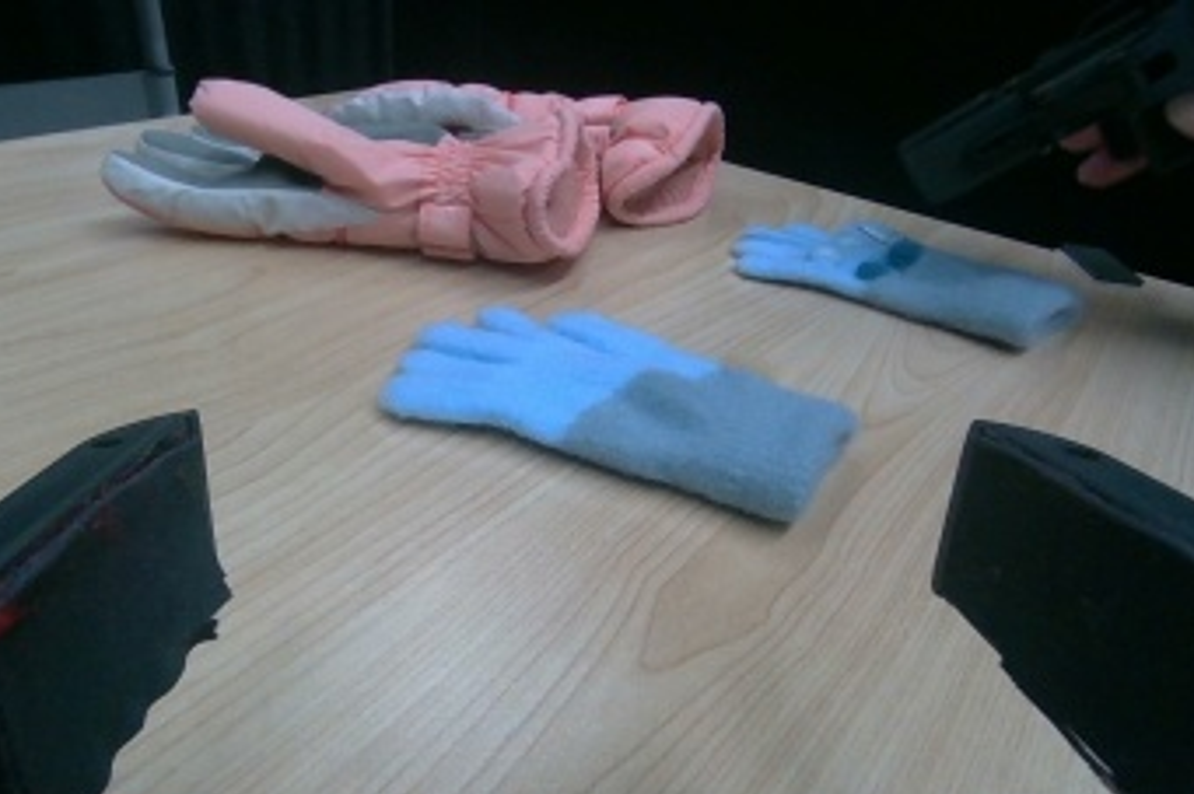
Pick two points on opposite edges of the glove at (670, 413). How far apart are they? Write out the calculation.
True span: about 13.3 cm
Endpoints: (415, 343), (833, 458)
Span in the image = sqrt((833 - 415)^2 + (458 - 343)^2) = 434 px
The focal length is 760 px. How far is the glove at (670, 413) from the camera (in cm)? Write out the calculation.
Distance from the camera = focal length * true span / span in the image = 760 * 13.3 / 434 = 23.3 cm
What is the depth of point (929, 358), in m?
0.282
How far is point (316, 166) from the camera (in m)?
0.308
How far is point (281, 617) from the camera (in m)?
0.164
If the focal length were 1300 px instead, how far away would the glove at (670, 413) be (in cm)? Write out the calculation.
Distance from the camera = focal length * true span / span in the image = 1300 * 13.3 / 434 = 39.8 cm
